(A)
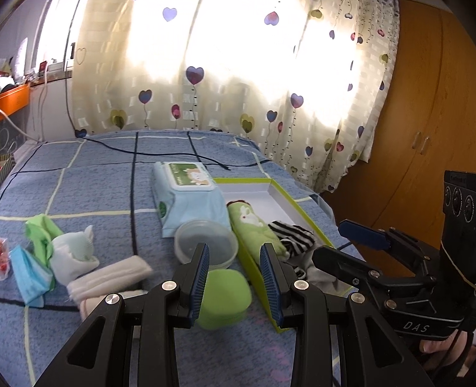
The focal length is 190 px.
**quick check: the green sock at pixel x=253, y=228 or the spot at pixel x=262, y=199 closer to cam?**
The green sock at pixel x=253, y=228.

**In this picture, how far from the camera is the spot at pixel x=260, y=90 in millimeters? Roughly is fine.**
627 mm.

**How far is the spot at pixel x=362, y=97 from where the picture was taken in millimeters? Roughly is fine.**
710 mm.

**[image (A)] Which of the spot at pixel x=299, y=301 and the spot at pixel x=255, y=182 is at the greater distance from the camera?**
The spot at pixel x=255, y=182.

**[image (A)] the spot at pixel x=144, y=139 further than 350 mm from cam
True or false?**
True.

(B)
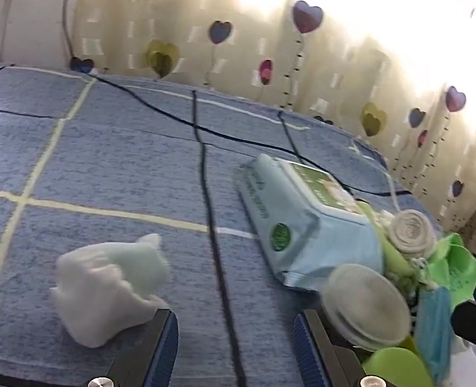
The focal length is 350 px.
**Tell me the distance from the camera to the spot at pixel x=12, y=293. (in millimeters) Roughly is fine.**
182 mm.

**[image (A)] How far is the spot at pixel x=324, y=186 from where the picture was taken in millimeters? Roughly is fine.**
1028 mm.

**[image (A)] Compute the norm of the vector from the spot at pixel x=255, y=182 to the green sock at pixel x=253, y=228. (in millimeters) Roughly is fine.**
171 mm.

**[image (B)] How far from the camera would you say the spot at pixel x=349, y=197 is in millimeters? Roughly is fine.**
314 mm.

